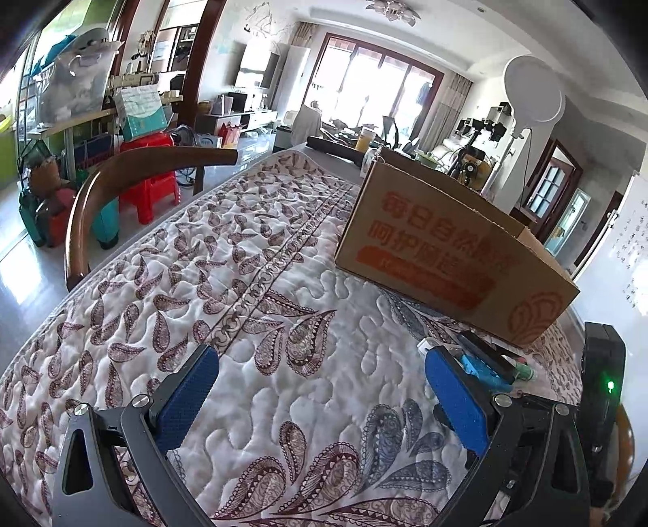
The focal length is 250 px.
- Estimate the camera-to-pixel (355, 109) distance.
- Approximately 380.9 cm.
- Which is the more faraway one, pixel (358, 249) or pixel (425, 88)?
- I'd go with pixel (425, 88).
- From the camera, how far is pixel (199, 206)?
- It's about 29.1 cm away.
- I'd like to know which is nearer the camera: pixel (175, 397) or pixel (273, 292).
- Pixel (175, 397) is the nearer one.
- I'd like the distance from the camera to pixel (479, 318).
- Somewhere near 26.5 cm.
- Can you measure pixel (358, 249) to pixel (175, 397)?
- About 22.2 cm.
